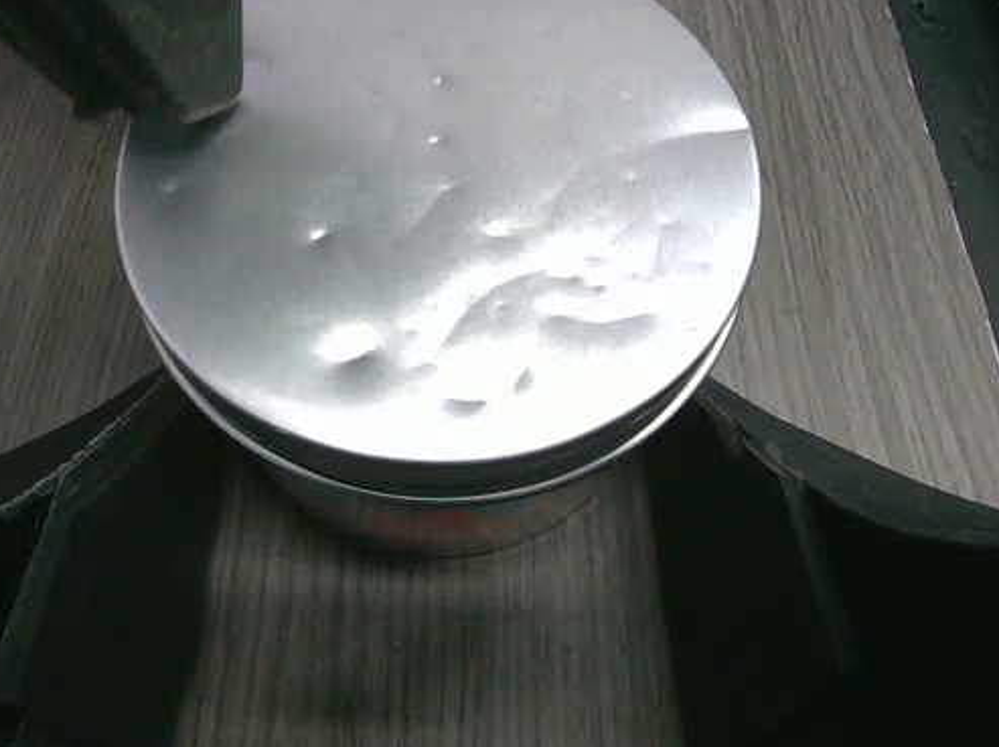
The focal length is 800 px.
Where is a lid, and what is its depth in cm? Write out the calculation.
Location: (438, 219)
Edges: (118, 181), (757, 221)
Span in pixels = sqrt((757 - 118)^2 + (221 - 181)^2) = 640 px
True span ≈ 7.8 cm
Distance = focal length * true span / span in pixels = 800 * 7.8 / 640 = 9.8 cm
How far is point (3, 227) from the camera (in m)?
0.18
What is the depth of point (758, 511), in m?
0.09
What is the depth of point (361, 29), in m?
0.11
